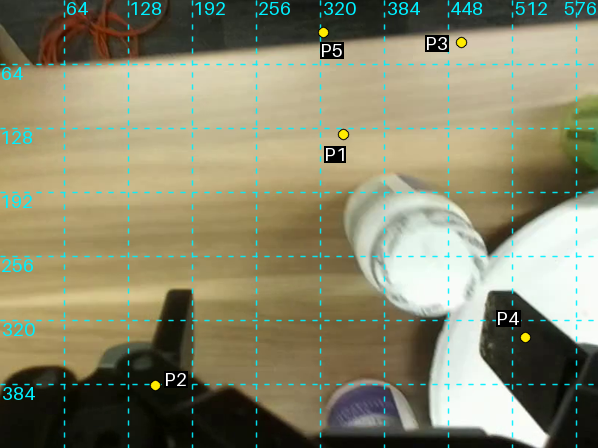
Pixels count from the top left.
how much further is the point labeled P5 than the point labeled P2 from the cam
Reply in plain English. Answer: Something like 118.9 centimetres.
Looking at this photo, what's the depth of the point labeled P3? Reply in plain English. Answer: Maybe 26.5 centimetres.
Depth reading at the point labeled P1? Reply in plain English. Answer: That's 27.3 centimetres.
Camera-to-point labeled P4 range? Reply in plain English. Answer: About 14.3 centimetres from the camera.
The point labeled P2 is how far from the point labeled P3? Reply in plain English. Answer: Roughly 22.4 centimetres.
